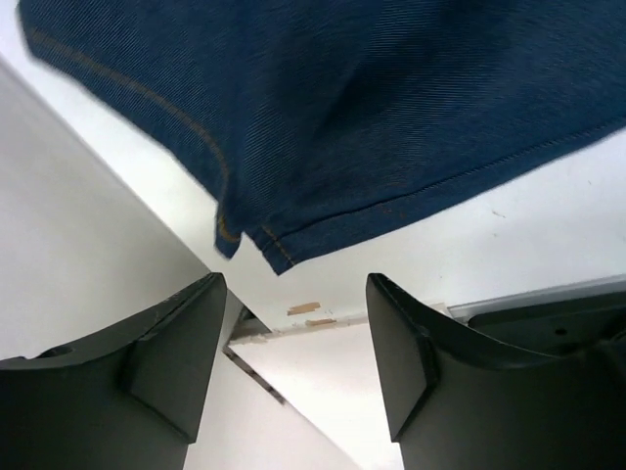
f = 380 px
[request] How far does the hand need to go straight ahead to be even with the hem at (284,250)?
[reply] 61 mm
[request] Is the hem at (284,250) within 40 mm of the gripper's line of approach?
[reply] No
